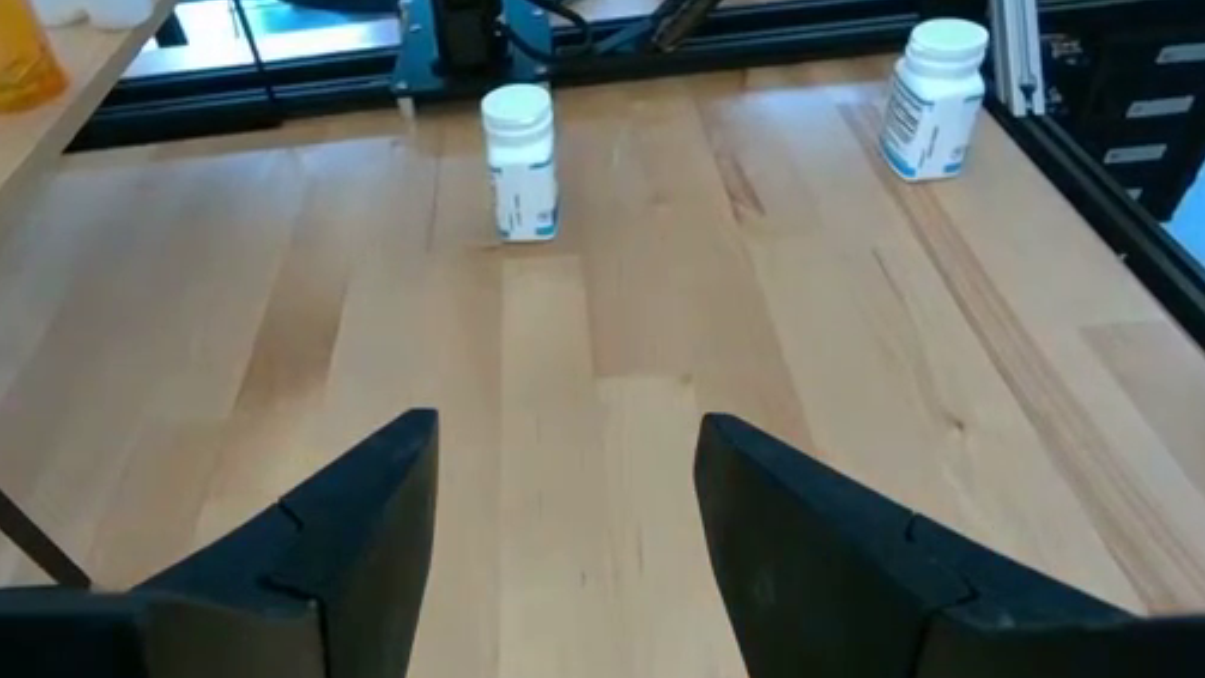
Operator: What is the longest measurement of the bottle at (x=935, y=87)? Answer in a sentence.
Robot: It comes to about 9.0 cm.
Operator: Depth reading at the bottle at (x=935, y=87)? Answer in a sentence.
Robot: The bottle at (x=935, y=87) sits about 43.6 cm away.
